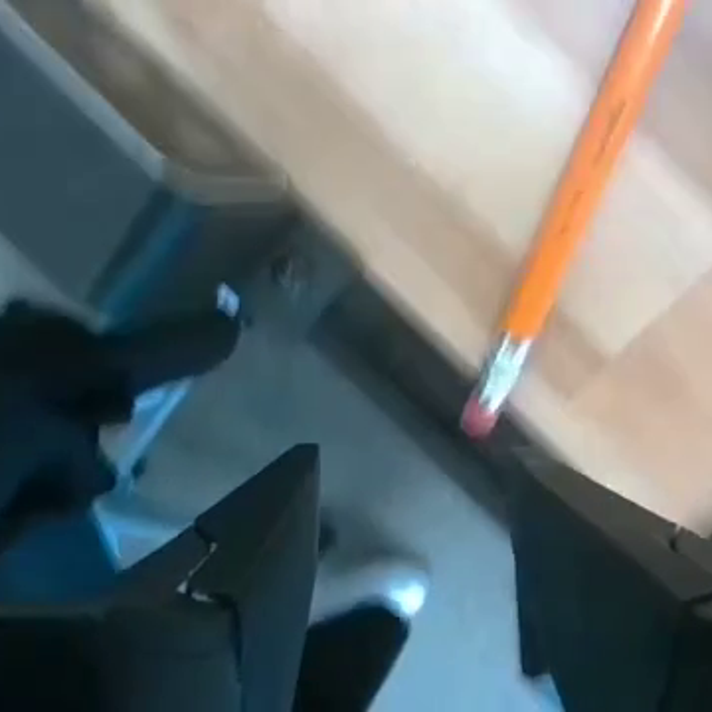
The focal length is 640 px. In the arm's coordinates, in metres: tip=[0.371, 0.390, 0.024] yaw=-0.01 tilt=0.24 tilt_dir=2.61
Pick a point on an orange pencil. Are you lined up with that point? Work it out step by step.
Orange pencil: at (570, 228)
Where the gripper would land: (431, 410)
Offset right in the picture ≈ 0.026 m
Offset up in the picture ≈ 0.039 m
Picture right, in the arm's axes = (cos(yaw), sin(yaw)) = (cos(-0.01), sin(-0.01)) = (1.000, -0.010)
Picture up, in the arm's axes = (-sin(yaw), cos(yaw)) = (0.010, 1.000)
Move = offset right · picture right + offset up · picture up = 0.026 · (1.000, -0.010) + 0.039 · (0.010, 1.000) = (0.026, 0.039) m
New position = tip + move = (0.371, 0.390) + (0.026, 0.039) = (0.397, 0.429) m
Length of the move = √(0.026² + 0.039²) = 0.047 m
Lined up (within 0.02 m)? 0.047 ≥ 0.02, so no
